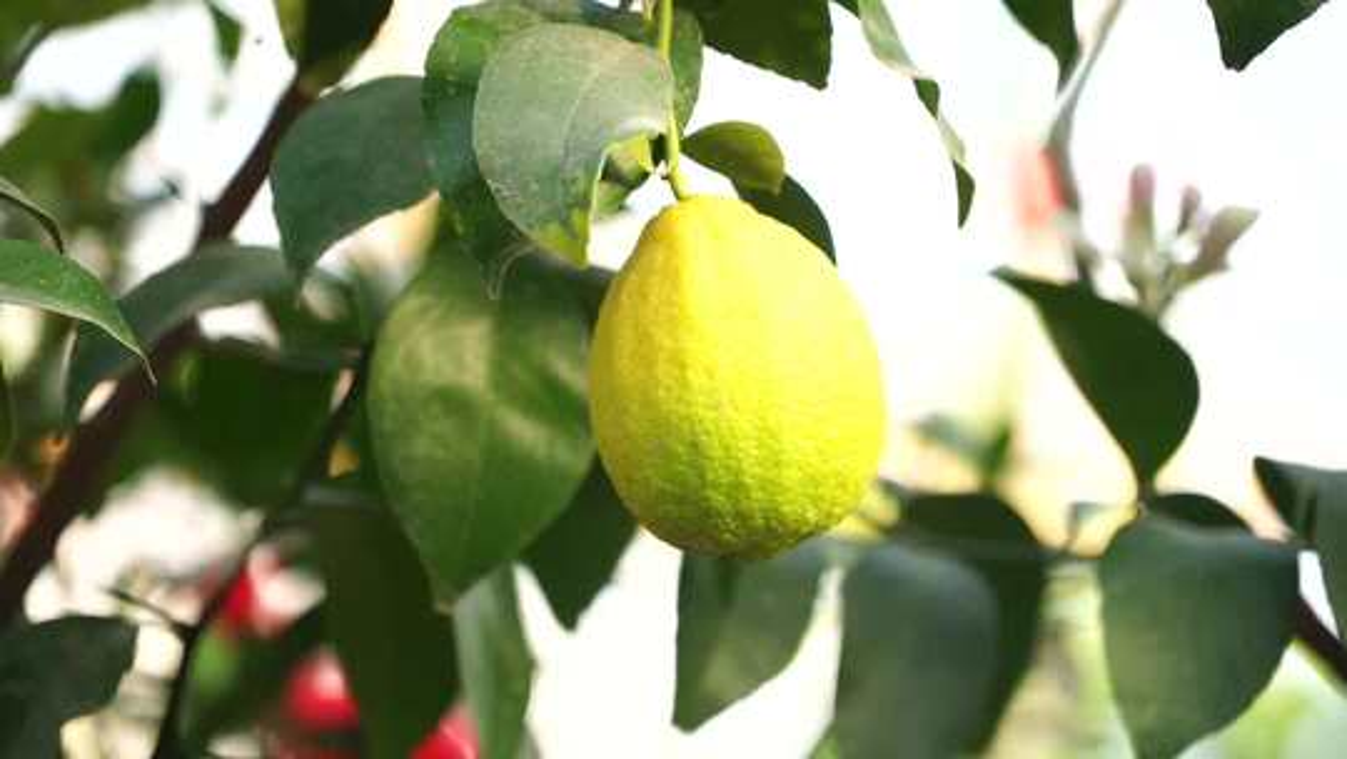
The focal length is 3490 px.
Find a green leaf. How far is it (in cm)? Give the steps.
Position in the image: (480, 415)
Endpoints: (465, 590), (470, 260)
Apparent size = √((470 − 465)² + (590 − 260)²) = 330 px
True size ≈ 8.6 cm
Distance = focal length × true size ÷ apparent size = 3490 × 8.6 ÷ 330 = 91.0 cm
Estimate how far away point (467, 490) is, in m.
0.896
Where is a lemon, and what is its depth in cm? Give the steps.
Position in the image: (734, 383)
Endpoints: (697, 198), (767, 555)
Apparent size = √((767 − 697)² + (555 − 198)²) = 364 px
True size ≈ 8.2 cm
Distance = focal length × true size ÷ apparent size = 3490 × 8.2 ÷ 364 = 78.6 cm
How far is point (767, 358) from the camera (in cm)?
78.4
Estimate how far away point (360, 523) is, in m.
1.054
